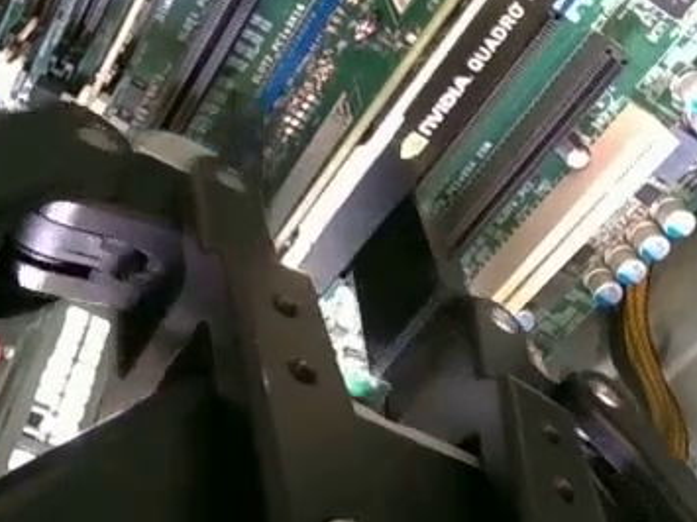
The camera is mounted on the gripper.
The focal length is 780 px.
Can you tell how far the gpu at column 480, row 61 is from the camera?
approximately 11.8 cm

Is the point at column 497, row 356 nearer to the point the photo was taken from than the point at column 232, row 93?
yes

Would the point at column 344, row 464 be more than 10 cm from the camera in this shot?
no

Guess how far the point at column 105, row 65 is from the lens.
approximately 17.5 cm

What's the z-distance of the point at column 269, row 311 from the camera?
approximately 8.9 cm

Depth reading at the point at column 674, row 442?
approximately 19.2 cm

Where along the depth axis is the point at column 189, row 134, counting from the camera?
approximately 19.3 cm

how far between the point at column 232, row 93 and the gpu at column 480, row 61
approximately 8.6 cm

